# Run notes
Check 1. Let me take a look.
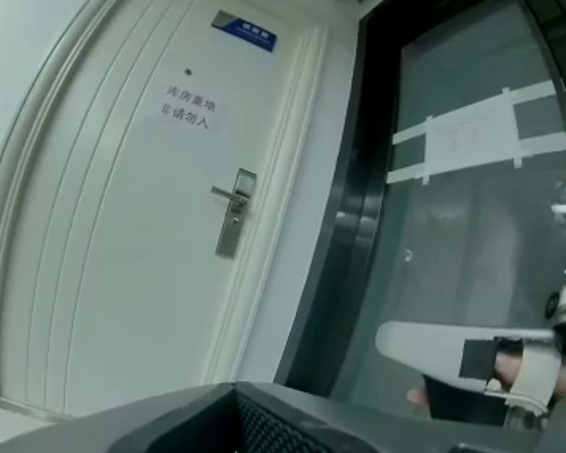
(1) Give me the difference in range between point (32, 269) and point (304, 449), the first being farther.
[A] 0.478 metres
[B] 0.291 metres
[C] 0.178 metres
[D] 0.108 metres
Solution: A
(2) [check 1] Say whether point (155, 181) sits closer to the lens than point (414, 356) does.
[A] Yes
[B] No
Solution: B
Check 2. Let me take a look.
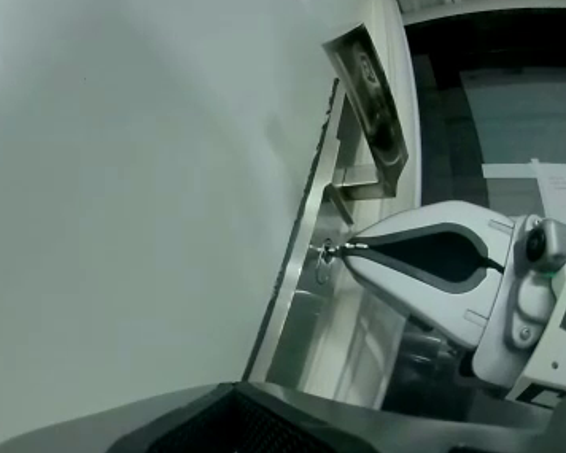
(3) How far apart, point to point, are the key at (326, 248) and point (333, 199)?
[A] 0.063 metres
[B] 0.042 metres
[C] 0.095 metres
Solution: B
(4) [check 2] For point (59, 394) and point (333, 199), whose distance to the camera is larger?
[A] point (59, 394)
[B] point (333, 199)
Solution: B
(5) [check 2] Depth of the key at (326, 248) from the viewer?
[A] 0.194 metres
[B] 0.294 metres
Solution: A
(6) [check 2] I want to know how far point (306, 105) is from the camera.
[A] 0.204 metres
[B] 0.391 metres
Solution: A
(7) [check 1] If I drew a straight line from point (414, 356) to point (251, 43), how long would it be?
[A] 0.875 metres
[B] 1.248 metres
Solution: B
